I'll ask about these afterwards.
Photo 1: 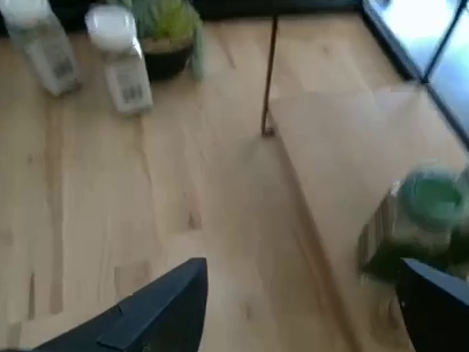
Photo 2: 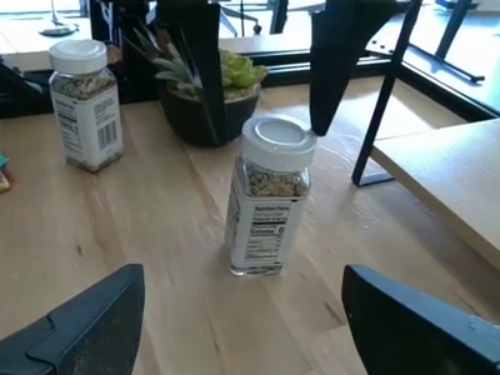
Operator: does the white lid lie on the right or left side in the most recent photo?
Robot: Left
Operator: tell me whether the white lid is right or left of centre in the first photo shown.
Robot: Left
